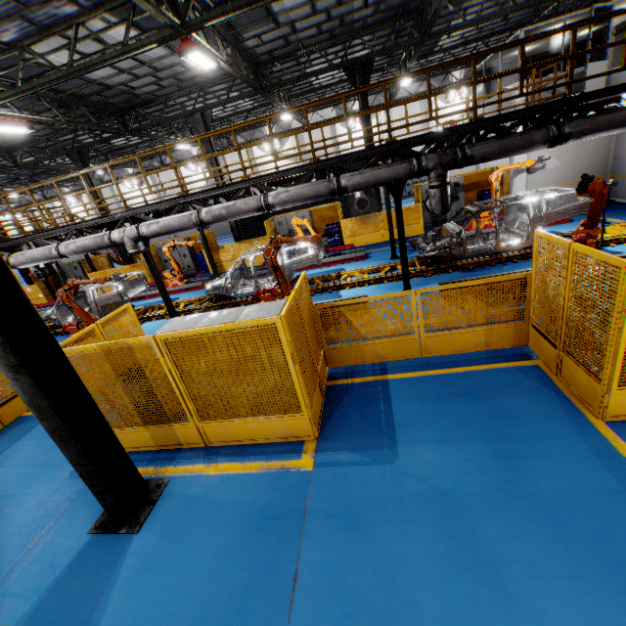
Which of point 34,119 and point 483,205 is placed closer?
point 483,205

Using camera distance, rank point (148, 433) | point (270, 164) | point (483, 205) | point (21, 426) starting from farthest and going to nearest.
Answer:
1. point (270, 164)
2. point (483, 205)
3. point (21, 426)
4. point (148, 433)

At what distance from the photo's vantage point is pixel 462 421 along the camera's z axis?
4789 millimetres

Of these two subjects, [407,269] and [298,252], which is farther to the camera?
[298,252]

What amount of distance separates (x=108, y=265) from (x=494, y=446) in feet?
78.9

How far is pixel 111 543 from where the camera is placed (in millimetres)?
4246

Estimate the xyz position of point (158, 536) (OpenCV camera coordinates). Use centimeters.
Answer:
(-206, 298, 418)

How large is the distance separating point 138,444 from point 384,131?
29.2ft

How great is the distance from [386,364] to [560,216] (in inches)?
290

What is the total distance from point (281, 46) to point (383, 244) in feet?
32.0

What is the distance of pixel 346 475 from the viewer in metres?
4.38

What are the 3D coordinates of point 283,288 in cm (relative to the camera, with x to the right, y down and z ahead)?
(-85, -71, 888)

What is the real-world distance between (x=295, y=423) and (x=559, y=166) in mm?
16426

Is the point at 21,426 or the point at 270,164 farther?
the point at 270,164

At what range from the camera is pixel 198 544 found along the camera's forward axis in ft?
13.0

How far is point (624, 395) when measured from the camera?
4.09 meters

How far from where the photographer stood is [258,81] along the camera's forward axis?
14812 mm

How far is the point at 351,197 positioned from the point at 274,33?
10257 millimetres

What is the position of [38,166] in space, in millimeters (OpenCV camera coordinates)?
(-17038, -9081, 19438)

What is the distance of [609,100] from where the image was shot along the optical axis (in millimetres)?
7988

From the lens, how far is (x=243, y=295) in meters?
11.7

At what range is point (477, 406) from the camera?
4.98 m

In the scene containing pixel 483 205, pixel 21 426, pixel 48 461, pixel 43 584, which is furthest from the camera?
pixel 483 205
